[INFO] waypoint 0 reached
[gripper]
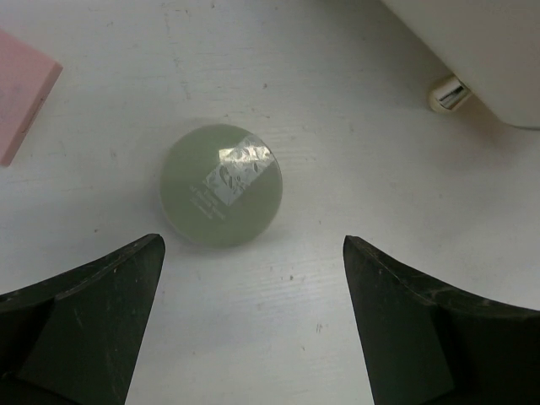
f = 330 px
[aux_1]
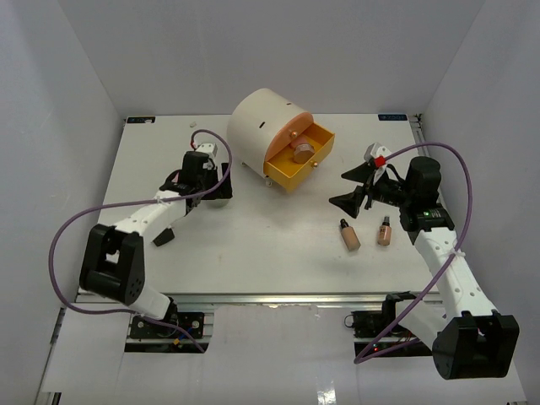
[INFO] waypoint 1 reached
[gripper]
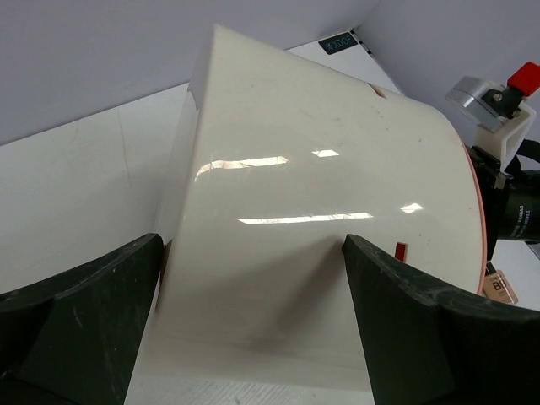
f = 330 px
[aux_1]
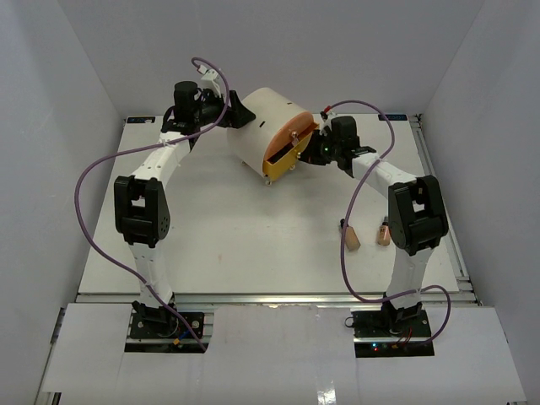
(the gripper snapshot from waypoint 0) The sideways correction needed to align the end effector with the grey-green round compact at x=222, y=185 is 0.8 inches left.
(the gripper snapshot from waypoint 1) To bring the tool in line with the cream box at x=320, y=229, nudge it right.
